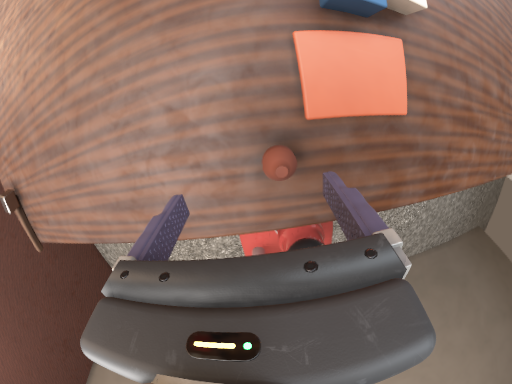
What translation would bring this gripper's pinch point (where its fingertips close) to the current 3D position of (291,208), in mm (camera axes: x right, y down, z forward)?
(50, 20, 105)

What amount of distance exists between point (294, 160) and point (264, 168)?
0.031 m

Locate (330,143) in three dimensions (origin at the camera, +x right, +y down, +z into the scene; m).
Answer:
(0.087, -0.057, 0.215)

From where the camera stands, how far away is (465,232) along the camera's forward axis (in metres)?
1.380

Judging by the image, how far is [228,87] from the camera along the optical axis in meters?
0.187

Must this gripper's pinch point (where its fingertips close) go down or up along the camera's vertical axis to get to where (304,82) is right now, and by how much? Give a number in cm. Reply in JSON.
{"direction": "up", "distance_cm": 11.4}

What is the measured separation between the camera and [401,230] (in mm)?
1298

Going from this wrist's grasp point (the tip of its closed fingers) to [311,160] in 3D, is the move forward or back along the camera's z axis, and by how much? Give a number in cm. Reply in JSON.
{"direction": "forward", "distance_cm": 7.3}

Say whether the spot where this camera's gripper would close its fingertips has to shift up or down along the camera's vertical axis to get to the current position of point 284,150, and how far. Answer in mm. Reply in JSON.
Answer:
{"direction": "up", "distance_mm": 43}

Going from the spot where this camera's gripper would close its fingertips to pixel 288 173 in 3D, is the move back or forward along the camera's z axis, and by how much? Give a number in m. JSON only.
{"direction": "forward", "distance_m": 0.039}

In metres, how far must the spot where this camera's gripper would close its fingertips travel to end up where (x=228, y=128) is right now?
0.095

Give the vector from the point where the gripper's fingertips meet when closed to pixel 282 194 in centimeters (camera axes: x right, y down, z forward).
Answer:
(3.7, 0.1, 9.5)

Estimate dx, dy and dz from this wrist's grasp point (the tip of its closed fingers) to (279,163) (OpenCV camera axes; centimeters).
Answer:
(2.5, -2.9, 3.1)

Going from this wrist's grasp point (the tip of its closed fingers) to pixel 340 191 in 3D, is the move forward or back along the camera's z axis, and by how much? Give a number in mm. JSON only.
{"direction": "back", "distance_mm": 38}

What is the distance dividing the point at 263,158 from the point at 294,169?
0.033 m

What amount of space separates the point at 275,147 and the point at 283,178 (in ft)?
0.106

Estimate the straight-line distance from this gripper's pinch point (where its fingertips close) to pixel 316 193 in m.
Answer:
0.124

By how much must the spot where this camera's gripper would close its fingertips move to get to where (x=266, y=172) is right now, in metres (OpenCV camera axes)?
(0.014, -0.022, 0.047)

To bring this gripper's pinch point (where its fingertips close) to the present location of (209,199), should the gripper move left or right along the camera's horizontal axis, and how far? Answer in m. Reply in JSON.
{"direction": "left", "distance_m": 0.057}

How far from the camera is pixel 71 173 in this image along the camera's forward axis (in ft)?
0.761
